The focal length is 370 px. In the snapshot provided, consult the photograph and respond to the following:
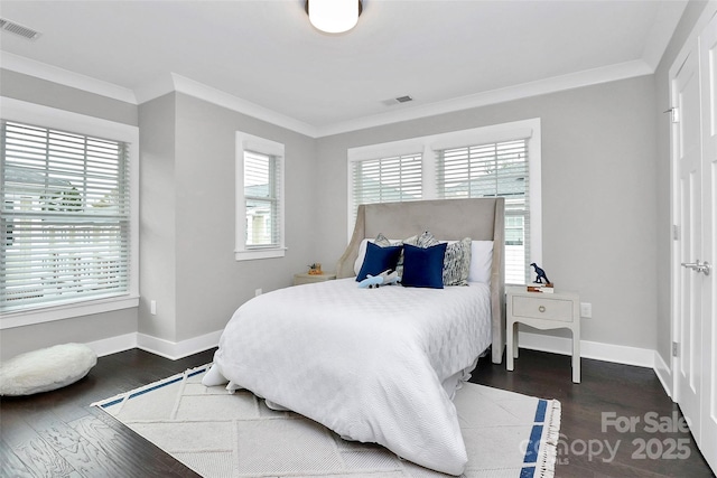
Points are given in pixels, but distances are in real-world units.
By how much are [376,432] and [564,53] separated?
303 centimetres

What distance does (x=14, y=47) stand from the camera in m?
2.71

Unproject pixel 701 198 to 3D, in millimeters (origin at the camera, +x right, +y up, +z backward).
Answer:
(1706, 200, -1821)

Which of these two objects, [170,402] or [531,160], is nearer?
[170,402]

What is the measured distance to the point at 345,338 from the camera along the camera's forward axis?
6.23ft

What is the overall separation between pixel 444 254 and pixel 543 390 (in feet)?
3.99

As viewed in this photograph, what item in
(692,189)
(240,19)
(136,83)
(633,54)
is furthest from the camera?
(136,83)

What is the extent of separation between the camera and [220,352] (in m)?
2.51

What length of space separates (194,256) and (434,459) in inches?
108

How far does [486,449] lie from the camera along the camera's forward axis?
6.02ft

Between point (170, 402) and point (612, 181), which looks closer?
point (170, 402)

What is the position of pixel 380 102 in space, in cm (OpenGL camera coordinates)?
(23, 146, -392)

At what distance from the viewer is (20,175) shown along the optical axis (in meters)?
2.90

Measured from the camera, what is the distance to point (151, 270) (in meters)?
3.49

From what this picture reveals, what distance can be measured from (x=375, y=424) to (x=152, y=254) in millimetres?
2780

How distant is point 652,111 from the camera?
2.95 metres

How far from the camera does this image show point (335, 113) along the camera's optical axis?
14.1 ft

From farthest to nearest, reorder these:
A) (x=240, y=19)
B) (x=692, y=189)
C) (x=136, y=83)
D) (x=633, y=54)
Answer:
(x=136, y=83), (x=633, y=54), (x=240, y=19), (x=692, y=189)

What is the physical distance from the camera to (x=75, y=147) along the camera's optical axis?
321 centimetres

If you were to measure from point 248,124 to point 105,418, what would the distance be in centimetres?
293

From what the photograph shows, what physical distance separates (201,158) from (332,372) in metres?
2.56

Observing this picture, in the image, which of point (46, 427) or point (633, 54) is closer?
point (46, 427)

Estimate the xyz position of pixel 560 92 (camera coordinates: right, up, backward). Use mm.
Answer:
(1840, 1336, -3336)
